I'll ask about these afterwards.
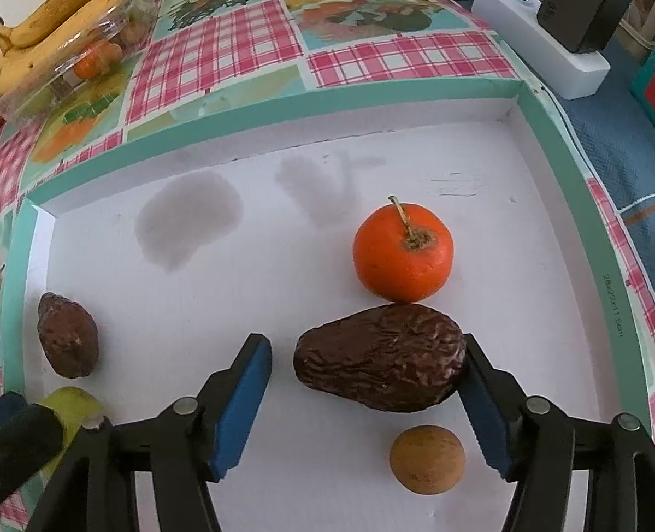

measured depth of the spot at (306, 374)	10.6 cm
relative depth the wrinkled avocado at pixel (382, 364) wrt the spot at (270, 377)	-3.0 cm
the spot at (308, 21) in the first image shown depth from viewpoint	18.8 cm
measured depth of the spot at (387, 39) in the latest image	16.9 cm
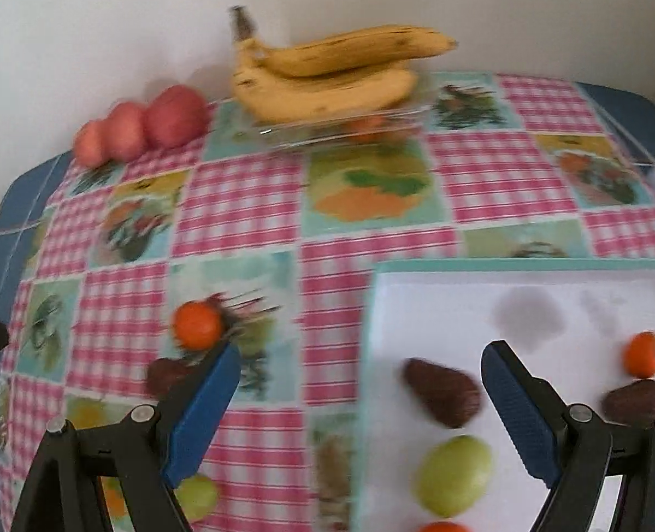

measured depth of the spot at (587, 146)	27.3 cm
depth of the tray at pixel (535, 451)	6.3 cm
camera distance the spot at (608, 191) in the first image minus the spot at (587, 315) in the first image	2.2 cm
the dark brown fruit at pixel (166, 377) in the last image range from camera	20.5 cm
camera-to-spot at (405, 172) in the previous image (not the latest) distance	14.5 cm
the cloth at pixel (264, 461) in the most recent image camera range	19.3 cm
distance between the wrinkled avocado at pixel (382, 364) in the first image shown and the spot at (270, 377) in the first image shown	5.0 cm
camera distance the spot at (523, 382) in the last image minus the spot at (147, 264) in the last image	-20.5 cm
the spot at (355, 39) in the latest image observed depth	25.0 cm
